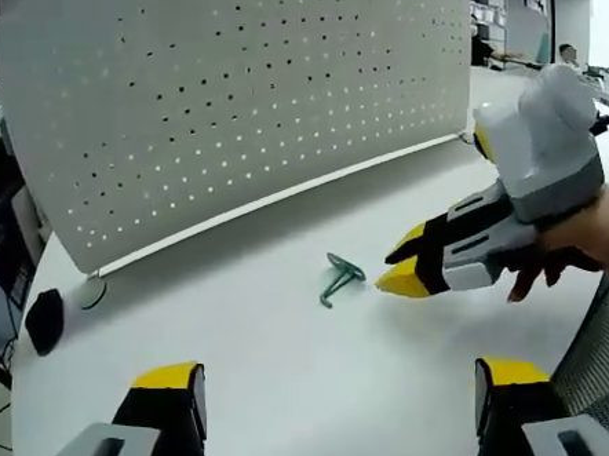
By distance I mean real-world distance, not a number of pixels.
The estimated distance from pixel column 266, row 124 to pixel column 400, row 146 is 23.4 centimetres.
In camera coordinates, pixel column 419, row 278 has a depth of 18.7 centimetres.
The camera is separated from pixel column 400, row 146 by 45.2 centimetres.
The z-distance from the camera to pixel column 270, row 438 is 16.2 centimetres.
As the crow flies, pixel column 419, row 278 to pixel column 142, row 88 is 31.8 centimetres.
